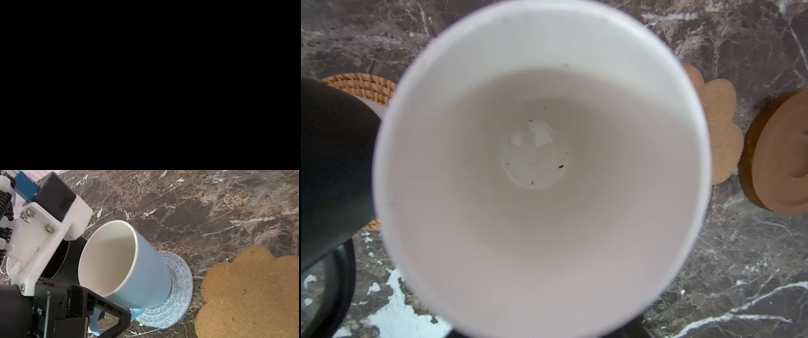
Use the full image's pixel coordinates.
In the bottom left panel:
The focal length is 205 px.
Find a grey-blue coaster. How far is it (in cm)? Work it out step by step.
Location: (178, 296)
Endpoints: (158, 328), (181, 257)
Size in the image = √((181 - 158)² + (328 - 257)²) = 75 px
Actual size ≈ 9.7 cm
Depth = focal length × actual size / size in the image = 205 × 9.7 / 75 = 26.5 cm
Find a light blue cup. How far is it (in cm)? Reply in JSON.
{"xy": [134, 270], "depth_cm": 19.3}
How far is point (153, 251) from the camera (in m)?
0.225
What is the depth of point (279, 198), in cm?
23.7
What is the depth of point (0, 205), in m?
0.128
